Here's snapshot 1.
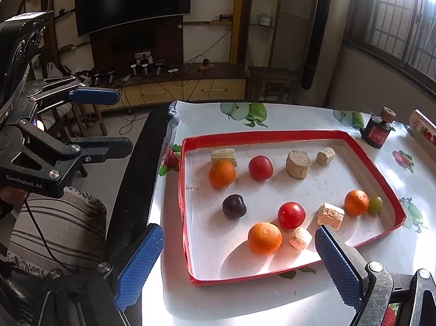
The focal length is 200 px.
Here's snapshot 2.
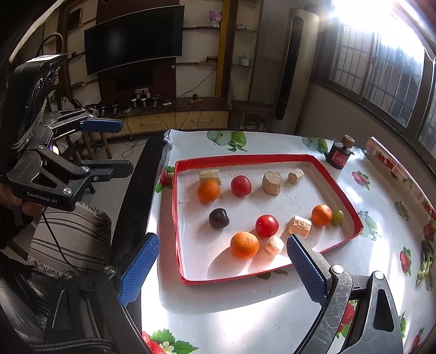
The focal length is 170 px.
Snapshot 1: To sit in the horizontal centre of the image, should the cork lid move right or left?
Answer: Left
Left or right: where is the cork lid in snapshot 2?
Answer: Right
